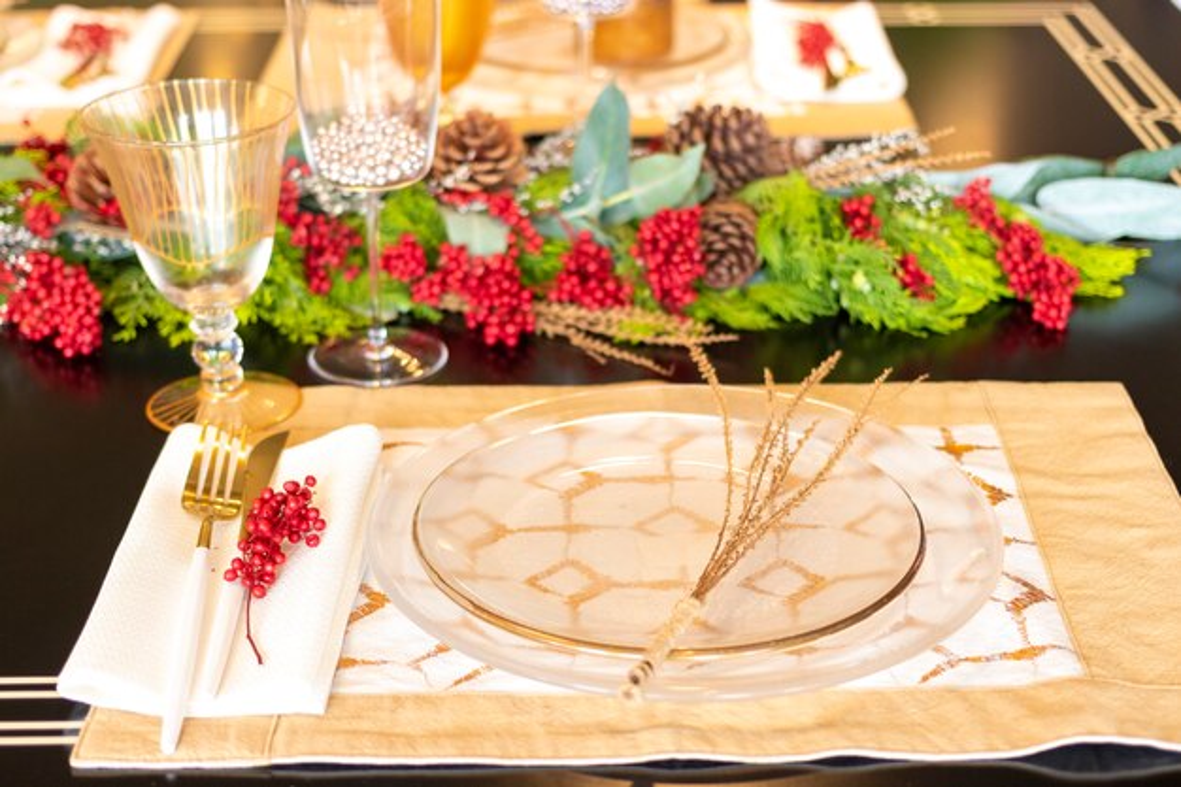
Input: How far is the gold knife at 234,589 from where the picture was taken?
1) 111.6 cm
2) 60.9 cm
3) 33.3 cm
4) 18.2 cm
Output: 1
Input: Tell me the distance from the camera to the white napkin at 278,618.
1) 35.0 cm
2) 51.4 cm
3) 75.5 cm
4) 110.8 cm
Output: 4
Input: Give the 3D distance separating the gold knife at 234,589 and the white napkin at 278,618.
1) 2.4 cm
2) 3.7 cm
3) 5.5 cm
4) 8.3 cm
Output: 1
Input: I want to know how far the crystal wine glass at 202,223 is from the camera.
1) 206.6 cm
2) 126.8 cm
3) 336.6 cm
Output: 2
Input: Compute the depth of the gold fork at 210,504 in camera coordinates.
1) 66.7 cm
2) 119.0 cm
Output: 2
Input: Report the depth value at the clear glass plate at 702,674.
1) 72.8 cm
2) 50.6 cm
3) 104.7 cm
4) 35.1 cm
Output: 3
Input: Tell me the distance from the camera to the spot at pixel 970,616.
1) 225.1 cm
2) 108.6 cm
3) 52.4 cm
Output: 2
